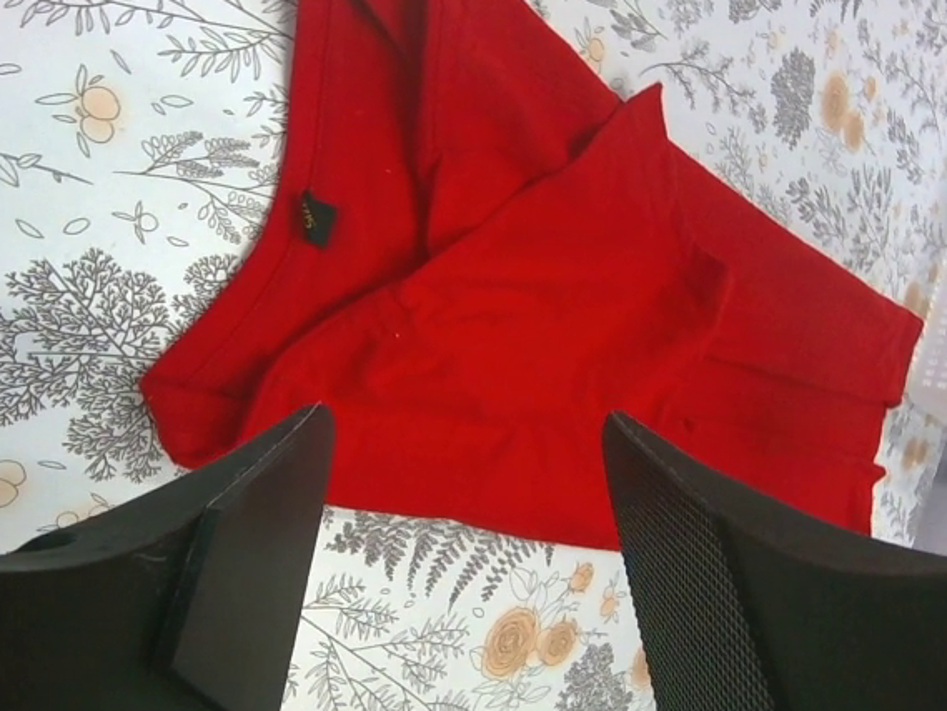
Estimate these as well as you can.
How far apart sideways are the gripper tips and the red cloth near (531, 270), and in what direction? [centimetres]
2.9 cm right, approximately.
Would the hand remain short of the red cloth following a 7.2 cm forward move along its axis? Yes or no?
Yes
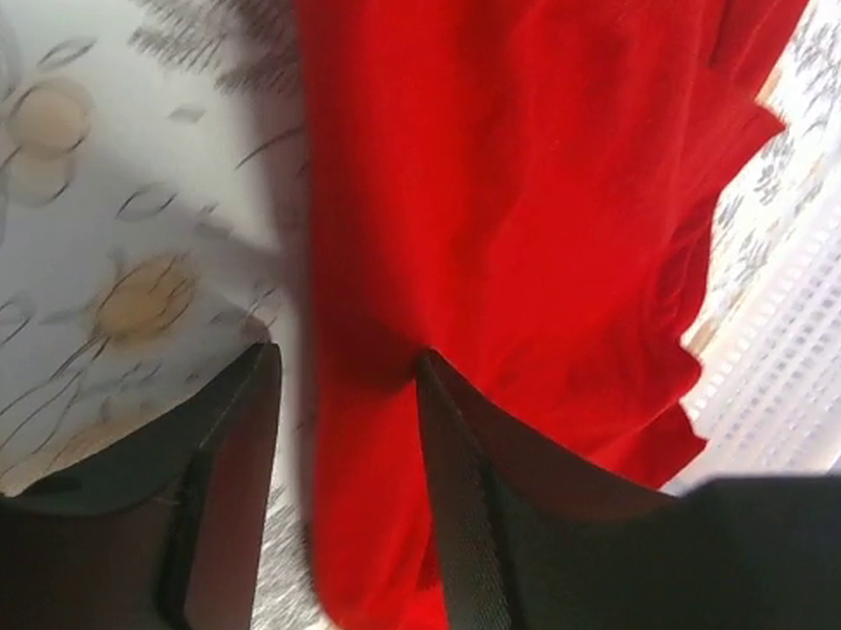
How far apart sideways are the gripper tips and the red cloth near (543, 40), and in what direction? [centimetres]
4.5 cm right, approximately.
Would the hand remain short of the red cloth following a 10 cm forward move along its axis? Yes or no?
No
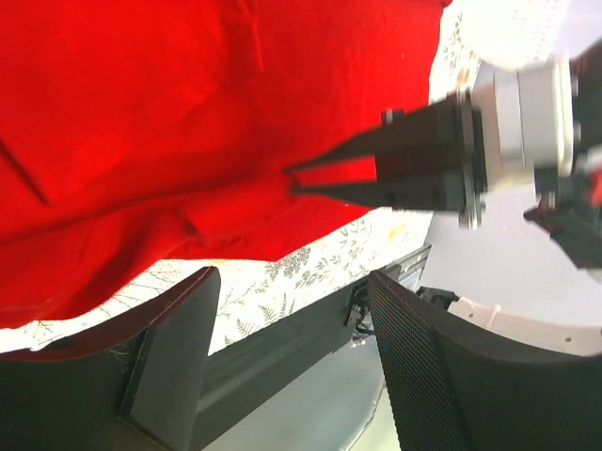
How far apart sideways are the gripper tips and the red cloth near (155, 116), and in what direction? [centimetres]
7.9 cm left, approximately.
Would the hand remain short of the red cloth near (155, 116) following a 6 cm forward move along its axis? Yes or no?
Yes
